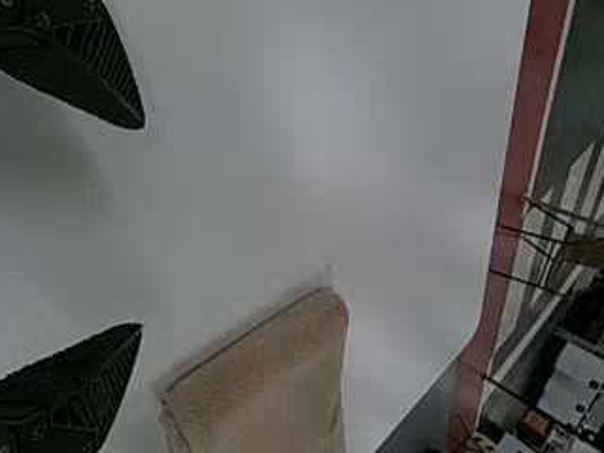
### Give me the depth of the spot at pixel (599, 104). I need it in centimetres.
372 centimetres or so.

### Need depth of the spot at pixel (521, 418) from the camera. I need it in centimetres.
About 701 centimetres from the camera.

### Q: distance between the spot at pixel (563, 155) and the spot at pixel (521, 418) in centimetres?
It's about 543 centimetres.

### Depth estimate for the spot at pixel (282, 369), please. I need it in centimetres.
It's roughly 32 centimetres from the lens.

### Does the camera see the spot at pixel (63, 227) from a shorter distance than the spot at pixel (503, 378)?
yes

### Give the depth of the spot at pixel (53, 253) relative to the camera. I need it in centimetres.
It's 19 centimetres away.

